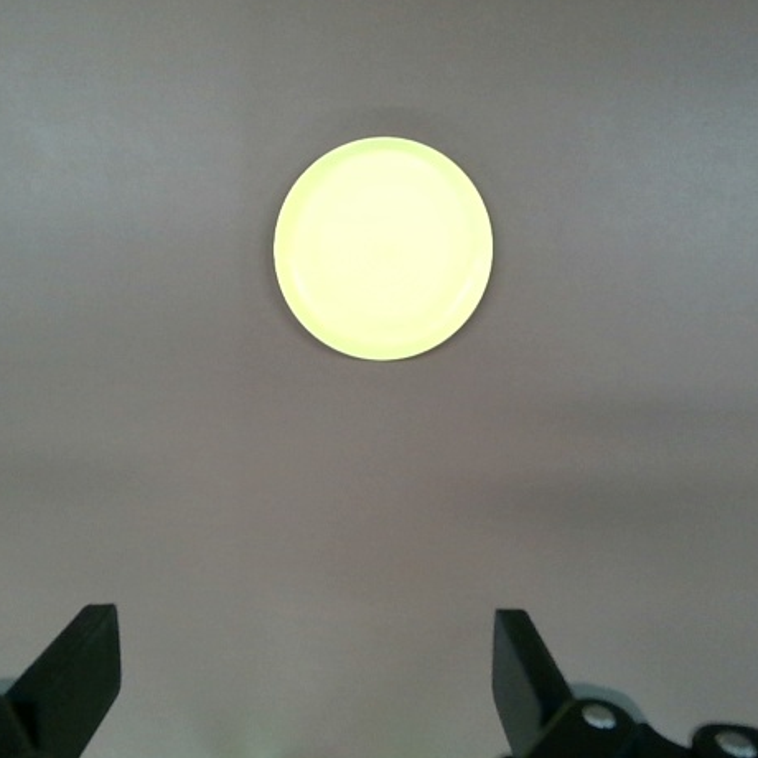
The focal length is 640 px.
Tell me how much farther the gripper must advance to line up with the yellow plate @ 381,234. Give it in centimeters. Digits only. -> 40.3
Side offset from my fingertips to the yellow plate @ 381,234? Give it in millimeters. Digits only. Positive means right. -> 37
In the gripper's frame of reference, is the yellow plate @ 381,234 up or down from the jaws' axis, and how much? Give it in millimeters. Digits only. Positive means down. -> -150
